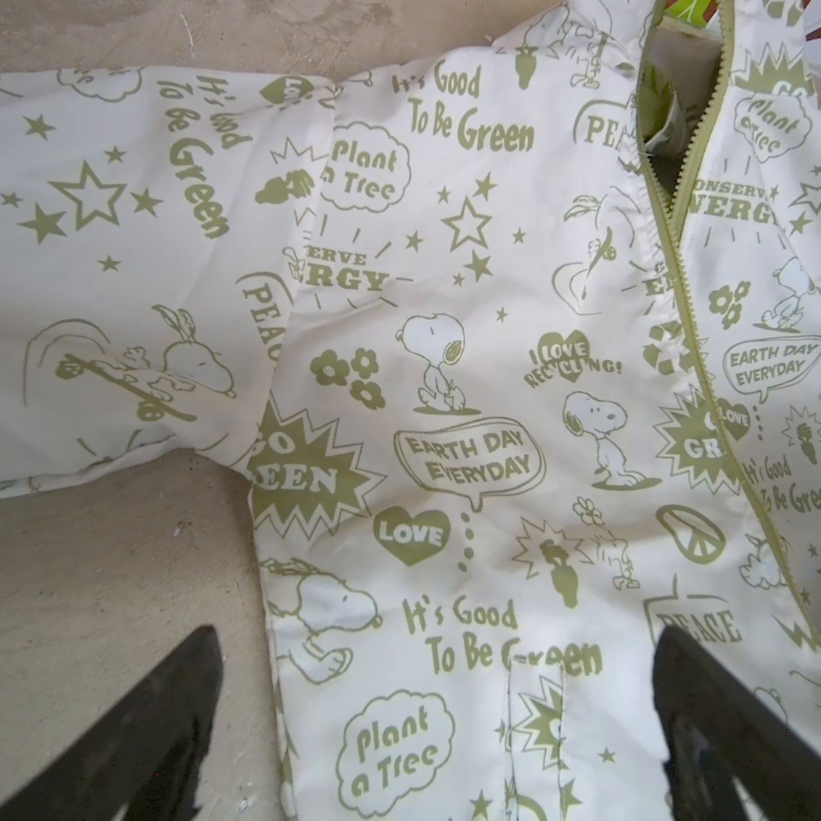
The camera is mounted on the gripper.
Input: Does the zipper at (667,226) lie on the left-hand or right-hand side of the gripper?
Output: Right
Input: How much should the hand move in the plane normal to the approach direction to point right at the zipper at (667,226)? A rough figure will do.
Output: Right: 0.13 metres and up: 0.04 metres
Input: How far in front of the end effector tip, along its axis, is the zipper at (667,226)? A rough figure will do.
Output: 0.22 metres
